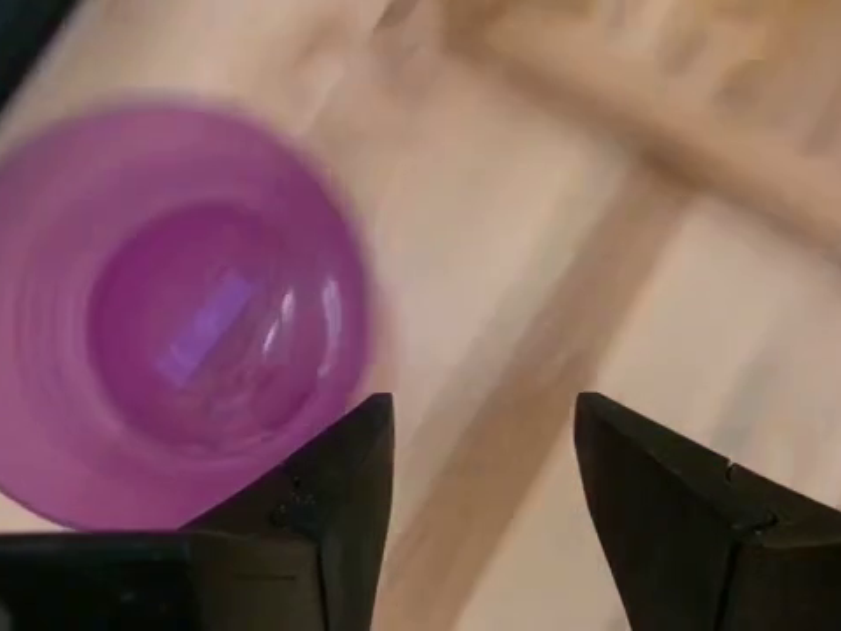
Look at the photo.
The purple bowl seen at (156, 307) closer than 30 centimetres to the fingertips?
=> Yes.
